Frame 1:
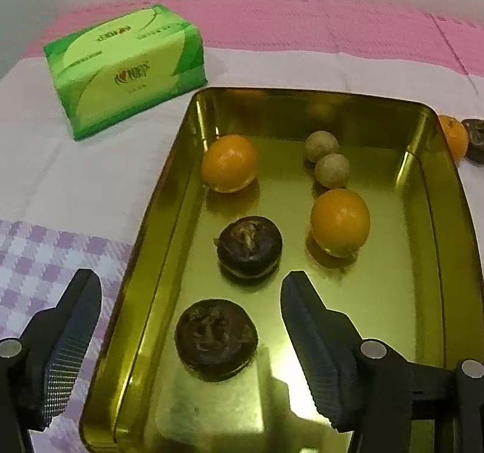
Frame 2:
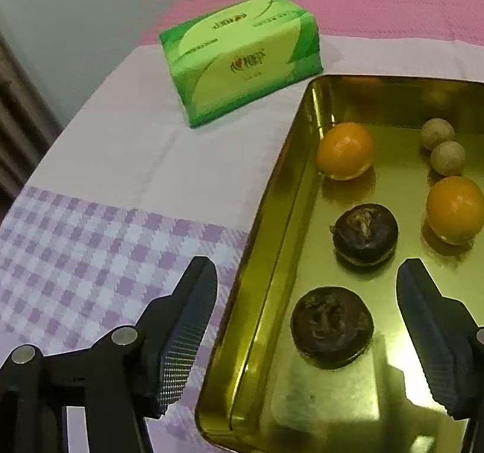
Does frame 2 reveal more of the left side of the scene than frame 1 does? yes
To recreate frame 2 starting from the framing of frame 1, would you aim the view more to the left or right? left
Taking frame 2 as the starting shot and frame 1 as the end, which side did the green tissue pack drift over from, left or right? right
